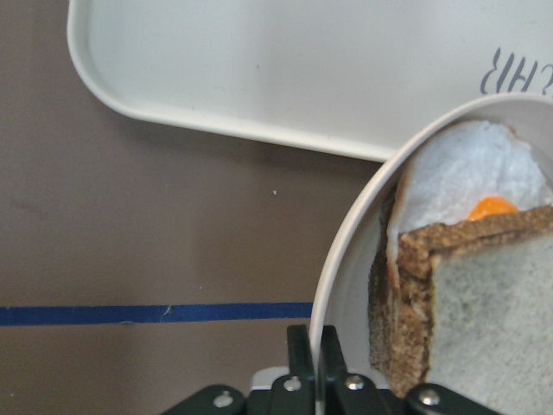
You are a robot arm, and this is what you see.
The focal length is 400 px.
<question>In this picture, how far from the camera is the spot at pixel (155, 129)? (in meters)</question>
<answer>Around 0.201 meters.</answer>
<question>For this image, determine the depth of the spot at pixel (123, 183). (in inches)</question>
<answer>Around 7.9 inches.</answer>
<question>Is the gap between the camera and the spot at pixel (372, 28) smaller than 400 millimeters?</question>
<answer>Yes.</answer>
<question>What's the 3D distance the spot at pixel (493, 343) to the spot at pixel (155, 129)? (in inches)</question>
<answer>Around 7.2 inches.</answer>
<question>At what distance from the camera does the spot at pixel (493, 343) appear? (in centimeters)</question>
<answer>Around 16.8 centimeters.</answer>
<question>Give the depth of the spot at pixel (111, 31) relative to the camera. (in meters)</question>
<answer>Around 0.185 meters.</answer>
